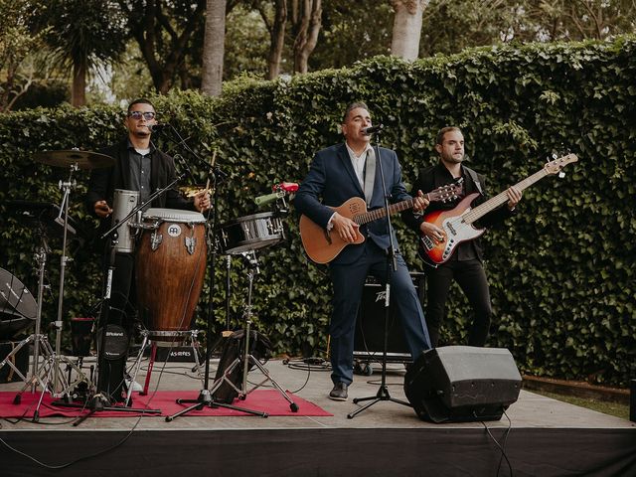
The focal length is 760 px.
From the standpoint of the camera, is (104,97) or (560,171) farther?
(104,97)

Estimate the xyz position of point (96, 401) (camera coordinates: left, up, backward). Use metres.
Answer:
(1.33, -0.98, -4.56)

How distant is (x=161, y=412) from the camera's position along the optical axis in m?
4.63

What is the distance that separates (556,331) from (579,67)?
2663 millimetres

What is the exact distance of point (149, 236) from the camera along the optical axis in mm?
5039

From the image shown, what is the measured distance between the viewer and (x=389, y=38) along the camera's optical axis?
20219 mm

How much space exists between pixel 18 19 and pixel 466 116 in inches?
473

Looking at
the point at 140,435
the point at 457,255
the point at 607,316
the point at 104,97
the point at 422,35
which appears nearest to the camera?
the point at 140,435

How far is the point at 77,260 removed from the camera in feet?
26.4

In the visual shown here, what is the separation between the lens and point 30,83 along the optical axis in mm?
21859

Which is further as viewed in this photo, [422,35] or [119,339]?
[422,35]

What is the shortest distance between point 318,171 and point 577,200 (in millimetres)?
3284

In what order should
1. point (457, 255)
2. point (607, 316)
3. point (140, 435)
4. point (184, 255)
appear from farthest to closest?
point (607, 316) > point (457, 255) > point (184, 255) > point (140, 435)

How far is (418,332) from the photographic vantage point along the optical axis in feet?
17.3

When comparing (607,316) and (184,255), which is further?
(607,316)

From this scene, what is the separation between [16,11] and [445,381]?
47.6ft

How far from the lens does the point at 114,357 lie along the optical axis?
15.7ft

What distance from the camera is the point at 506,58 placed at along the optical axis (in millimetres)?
7789

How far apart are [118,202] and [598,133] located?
492 cm

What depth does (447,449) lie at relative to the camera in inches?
179

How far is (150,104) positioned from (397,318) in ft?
9.45

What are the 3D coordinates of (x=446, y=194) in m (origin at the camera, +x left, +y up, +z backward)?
(-0.93, 0.32, -5.48)

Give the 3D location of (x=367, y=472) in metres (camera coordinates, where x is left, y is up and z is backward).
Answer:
(-0.29, -1.36, -4.42)
